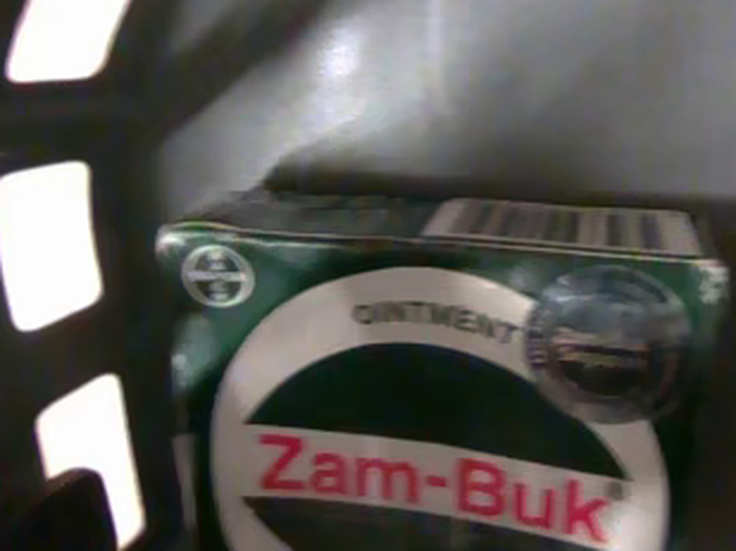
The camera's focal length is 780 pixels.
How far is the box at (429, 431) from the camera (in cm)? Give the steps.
True size ≈ 6.3 cm
Edges: (187, 429), (692, 434)
Size in the image = sqrt((692 - 187)^2 + (434 - 429)^2) = 505 px
Depth = focal length * true size / size in the image = 780 * 6.3 / 505 = 9.7 cm
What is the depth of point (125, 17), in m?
0.092
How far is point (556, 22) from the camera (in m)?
0.099
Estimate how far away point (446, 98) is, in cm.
10.4
